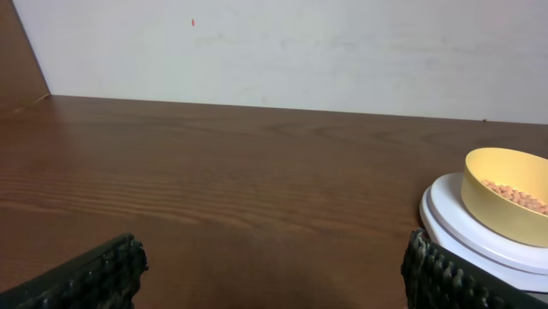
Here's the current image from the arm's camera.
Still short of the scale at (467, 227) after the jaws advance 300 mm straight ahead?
No
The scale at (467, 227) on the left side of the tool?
No
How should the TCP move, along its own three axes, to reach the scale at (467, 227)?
194 mm right, then 116 mm down, then 149 mm forward
